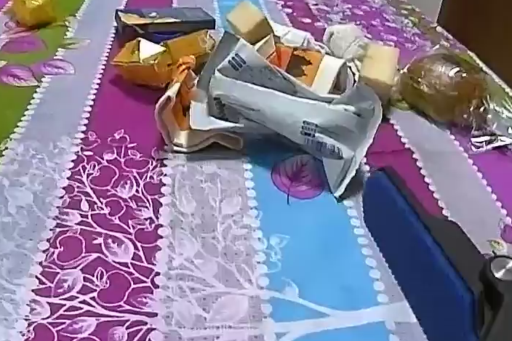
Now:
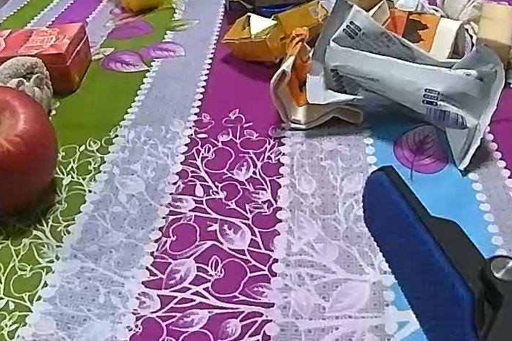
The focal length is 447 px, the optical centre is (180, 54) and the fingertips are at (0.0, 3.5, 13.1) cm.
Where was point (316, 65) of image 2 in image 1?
[200, 92]
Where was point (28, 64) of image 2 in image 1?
out of view
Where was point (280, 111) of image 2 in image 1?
[163, 134]
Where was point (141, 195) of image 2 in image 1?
[29, 207]
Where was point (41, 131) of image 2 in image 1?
out of view
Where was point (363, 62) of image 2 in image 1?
[245, 93]
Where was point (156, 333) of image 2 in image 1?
[48, 338]
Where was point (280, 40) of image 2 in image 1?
[167, 66]
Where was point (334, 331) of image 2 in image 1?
[215, 339]
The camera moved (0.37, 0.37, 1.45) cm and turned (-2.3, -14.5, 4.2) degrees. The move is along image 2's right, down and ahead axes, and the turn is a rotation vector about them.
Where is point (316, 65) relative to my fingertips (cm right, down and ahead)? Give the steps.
Same point in image 1: (200, 92)
Lens distortion: small
Without the rotation = (200, 92) rotated by (2.3, 14.5, -4.2) degrees = (319, 69)
Shift in y = 69 - 65 = 4 px, too small to triangulate
Estimated depth ≈ 30.0 cm
Right of the camera ≈ 9.5 cm
Down from the camera ≈ 0.7 cm
From the fingertips = (right, down, depth) - fingertips = (9.5, 0.7, 30.0) - (0.0, 3.5, 13.1) = (9.5, -2.8, 16.9) cm
Would the fingertips close on that exact spot? no
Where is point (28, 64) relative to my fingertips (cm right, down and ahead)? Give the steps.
Same point in image 1: out of view, so can't triangulate
Estimated depth ≈ 32.9 cm
Right of the camera ≈ -11.7 cm
Down from the camera ≈ 0.7 cm
From the fingertips = (right, down, depth) - fingertips = (-11.7, 0.7, 32.9) - (0.0, 3.5, 13.1) = (-11.7, -2.8, 19.8) cm
Would the fingertips close on that exact spot? no
